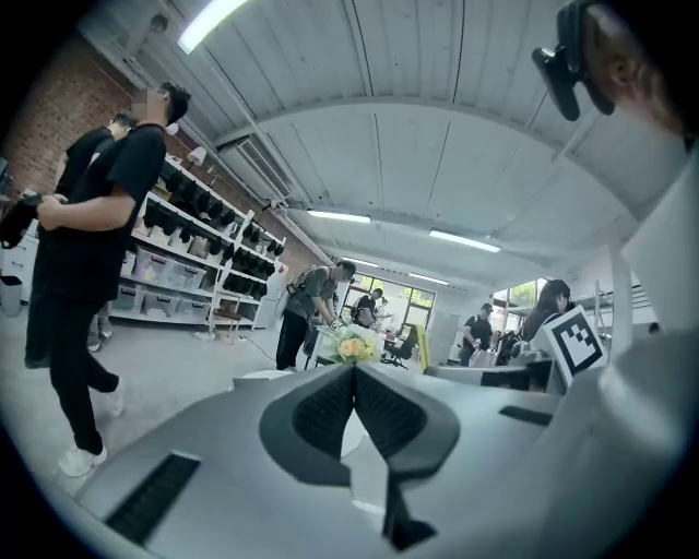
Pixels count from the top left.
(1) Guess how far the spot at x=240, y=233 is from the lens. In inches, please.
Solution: Looking through the camera, the spot at x=240, y=233 is about 88.6 inches away.
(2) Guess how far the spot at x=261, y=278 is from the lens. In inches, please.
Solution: Looking through the camera, the spot at x=261, y=278 is about 117.1 inches away.
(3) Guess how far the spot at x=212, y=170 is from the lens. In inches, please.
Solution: Looking through the camera, the spot at x=212, y=170 is about 67.3 inches away.
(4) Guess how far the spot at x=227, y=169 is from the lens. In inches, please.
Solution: Looking through the camera, the spot at x=227, y=169 is about 80.8 inches away.
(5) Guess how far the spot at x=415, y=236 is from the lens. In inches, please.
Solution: Looking through the camera, the spot at x=415, y=236 is about 132.1 inches away.
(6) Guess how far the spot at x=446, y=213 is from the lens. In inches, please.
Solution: Looking through the camera, the spot at x=446, y=213 is about 93.1 inches away.
